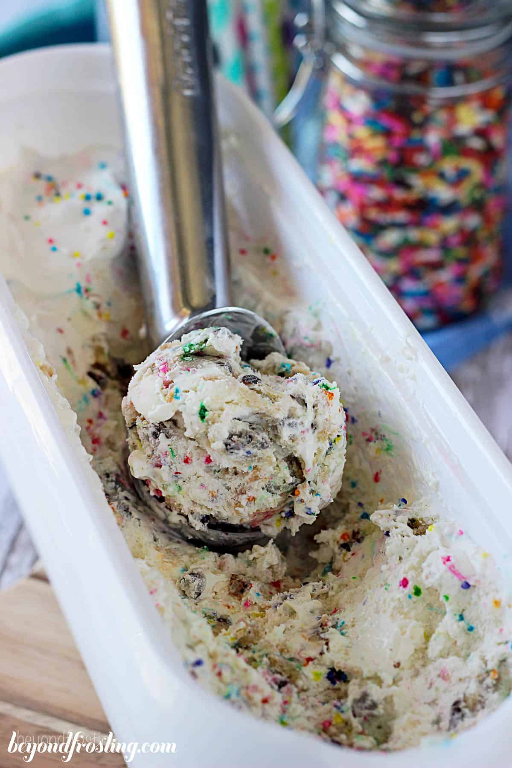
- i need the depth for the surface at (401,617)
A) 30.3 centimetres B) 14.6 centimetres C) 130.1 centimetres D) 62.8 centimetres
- A
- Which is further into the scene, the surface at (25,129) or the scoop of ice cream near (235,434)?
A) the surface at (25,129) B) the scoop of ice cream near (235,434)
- A
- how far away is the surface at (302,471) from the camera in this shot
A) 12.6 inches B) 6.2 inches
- A
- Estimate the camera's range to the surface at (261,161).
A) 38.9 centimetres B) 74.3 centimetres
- A
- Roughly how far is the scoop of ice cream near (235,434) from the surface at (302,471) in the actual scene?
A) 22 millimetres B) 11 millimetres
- A
